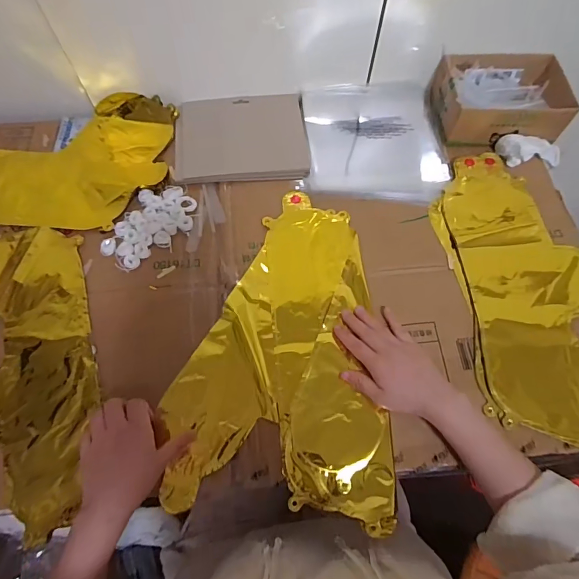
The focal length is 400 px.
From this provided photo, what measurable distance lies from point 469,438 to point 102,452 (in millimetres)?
377

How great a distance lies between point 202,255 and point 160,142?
220 mm

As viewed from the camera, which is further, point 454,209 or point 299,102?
point 299,102

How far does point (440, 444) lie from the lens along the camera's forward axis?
1.517 feet

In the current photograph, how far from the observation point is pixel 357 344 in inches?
19.29

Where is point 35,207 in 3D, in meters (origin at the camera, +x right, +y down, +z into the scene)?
(-0.370, -0.120, 0.576)

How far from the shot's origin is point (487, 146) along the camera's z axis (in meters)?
0.654

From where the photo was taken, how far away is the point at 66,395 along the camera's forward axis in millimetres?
469

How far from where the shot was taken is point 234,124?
0.644 m

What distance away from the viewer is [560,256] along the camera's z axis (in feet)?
1.797

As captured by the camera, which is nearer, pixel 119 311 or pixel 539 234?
pixel 119 311

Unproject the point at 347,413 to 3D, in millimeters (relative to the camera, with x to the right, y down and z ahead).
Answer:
(70, 149, 474)

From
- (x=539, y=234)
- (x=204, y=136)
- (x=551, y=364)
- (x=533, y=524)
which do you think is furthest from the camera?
(x=204, y=136)

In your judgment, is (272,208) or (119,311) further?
(272,208)

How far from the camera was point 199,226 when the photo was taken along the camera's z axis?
0.568 m

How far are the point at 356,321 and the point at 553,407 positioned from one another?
0.252 metres

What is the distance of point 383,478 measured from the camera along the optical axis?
1.444 feet

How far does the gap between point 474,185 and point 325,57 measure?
311 millimetres

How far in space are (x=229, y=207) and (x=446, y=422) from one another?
40.1cm

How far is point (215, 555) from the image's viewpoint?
1.617ft

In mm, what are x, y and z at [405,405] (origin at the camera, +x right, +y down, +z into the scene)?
(129, 129, 441)

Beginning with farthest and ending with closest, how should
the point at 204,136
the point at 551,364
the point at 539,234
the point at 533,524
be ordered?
the point at 204,136, the point at 539,234, the point at 551,364, the point at 533,524

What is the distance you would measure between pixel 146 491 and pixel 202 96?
579 millimetres
